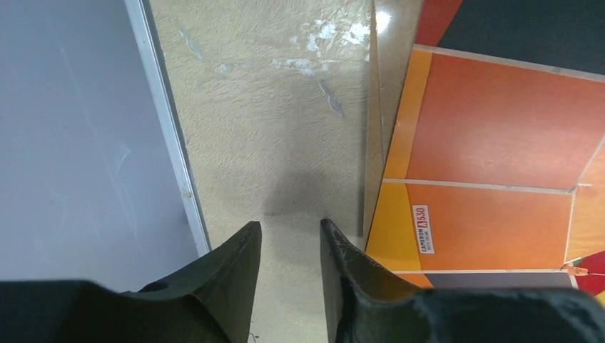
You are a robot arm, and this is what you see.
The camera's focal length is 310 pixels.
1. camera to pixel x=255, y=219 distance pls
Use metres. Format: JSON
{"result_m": 0.16}
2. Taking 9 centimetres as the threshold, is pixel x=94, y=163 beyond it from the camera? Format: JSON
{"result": true}
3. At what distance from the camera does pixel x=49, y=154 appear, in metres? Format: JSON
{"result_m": 0.14}
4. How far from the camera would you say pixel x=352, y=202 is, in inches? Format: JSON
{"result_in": 5}
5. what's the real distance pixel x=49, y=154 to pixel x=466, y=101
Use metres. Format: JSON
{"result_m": 0.18}
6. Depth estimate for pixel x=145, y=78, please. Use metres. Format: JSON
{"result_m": 0.15}
